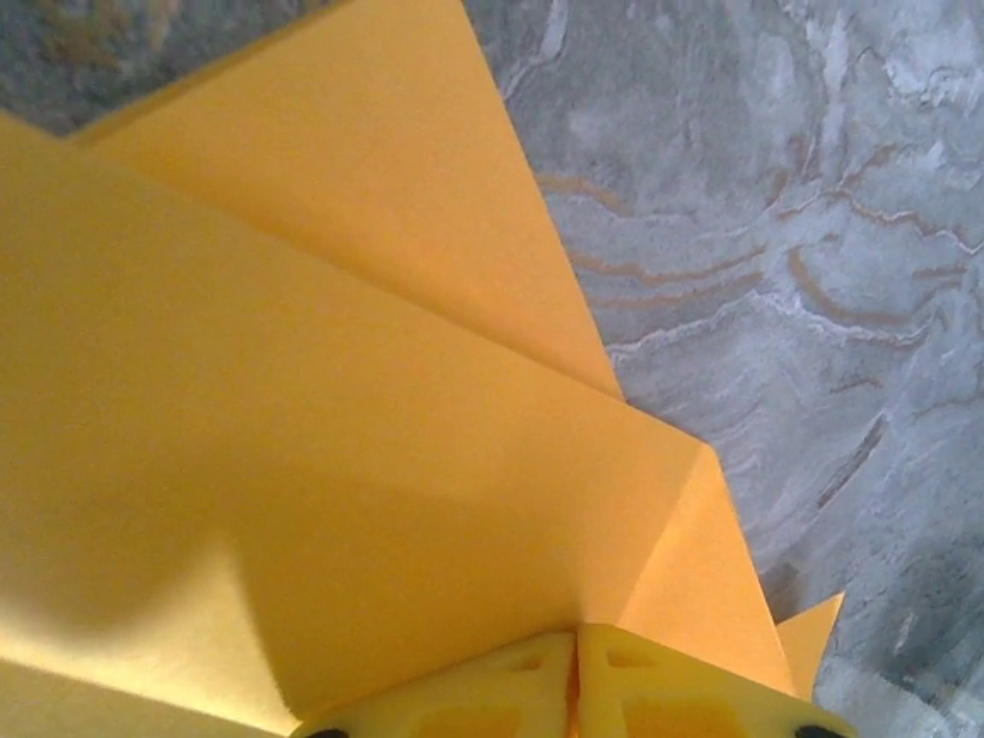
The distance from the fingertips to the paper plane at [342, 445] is 4.9 centimetres.
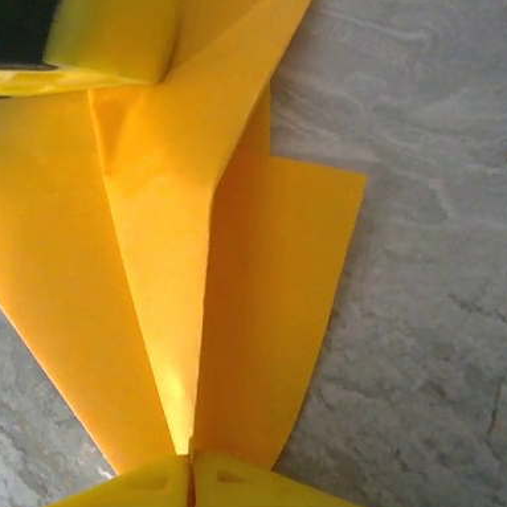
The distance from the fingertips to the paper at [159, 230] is 4.8 centimetres.
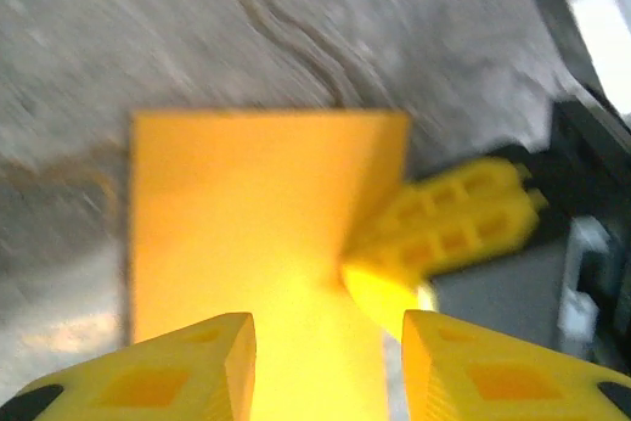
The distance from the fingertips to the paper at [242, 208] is 4.9 centimetres.
